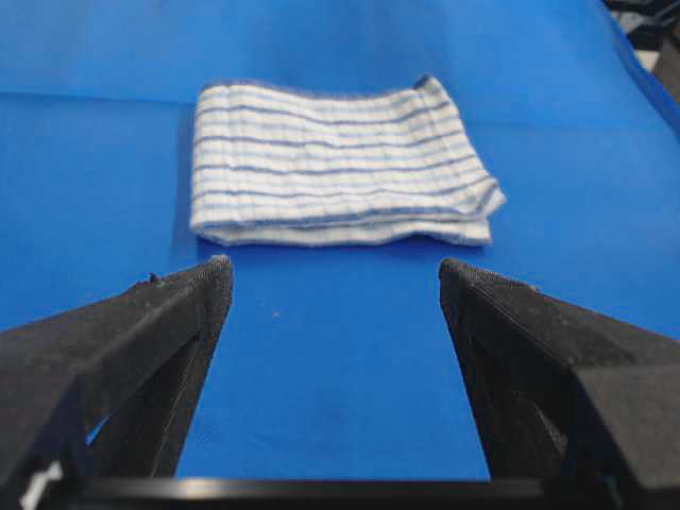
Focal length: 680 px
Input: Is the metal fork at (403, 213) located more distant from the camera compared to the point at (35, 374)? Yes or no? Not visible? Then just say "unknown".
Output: unknown
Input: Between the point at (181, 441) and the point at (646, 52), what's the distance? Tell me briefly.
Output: 2.148 m or so.
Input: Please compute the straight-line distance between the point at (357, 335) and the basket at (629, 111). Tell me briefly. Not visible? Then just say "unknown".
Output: unknown
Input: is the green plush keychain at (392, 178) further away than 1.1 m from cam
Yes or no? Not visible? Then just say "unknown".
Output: unknown
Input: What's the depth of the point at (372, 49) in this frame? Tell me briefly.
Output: Around 0.560 m.
